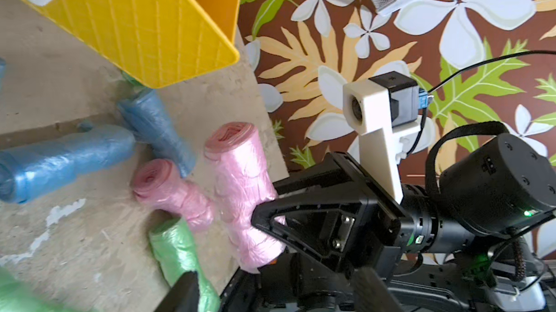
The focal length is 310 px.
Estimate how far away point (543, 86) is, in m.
0.557
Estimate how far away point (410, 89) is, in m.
0.213
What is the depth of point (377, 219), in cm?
22.9
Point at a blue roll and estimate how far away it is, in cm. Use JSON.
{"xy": [26, 172], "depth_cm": 21.2}
